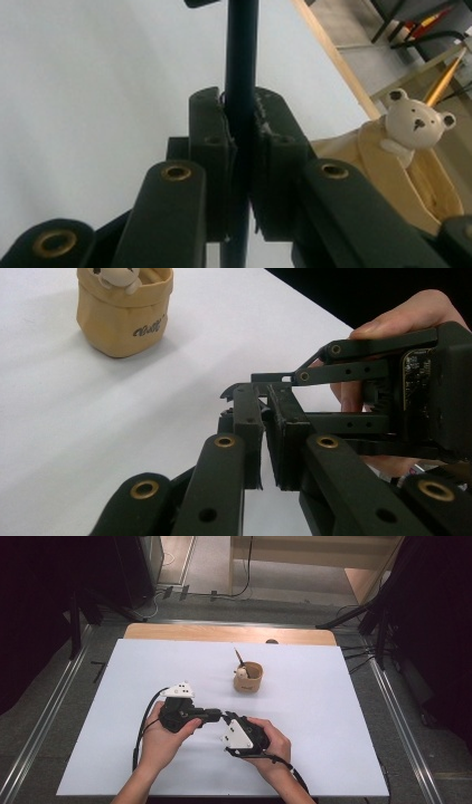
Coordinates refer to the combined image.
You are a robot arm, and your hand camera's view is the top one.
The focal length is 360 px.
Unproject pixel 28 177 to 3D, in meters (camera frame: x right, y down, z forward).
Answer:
(-0.086, 0.018, 0.140)

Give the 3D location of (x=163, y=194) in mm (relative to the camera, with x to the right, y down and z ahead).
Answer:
(-14, 11, 67)

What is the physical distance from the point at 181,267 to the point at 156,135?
0.500ft

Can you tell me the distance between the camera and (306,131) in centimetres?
30.5

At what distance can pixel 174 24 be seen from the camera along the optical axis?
0.834ft

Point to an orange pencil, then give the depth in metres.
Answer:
[447,81], 0.230 metres

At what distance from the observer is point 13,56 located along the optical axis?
0.522 feet

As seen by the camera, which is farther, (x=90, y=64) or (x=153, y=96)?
(x=153, y=96)

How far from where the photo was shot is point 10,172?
0.14m

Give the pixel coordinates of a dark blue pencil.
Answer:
[240,56]

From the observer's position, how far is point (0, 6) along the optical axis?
0.545 ft

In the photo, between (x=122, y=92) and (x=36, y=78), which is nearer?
(x=36, y=78)

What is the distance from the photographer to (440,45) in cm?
325.5

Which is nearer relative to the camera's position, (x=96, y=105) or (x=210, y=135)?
(x=210, y=135)

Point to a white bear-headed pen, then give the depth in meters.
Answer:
(416,125), 0.186 meters

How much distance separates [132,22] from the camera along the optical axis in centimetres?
22.5

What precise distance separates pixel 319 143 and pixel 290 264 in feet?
0.27

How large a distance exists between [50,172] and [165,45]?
0.12m

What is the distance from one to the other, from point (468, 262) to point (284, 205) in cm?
3.5

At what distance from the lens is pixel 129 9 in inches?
9.00
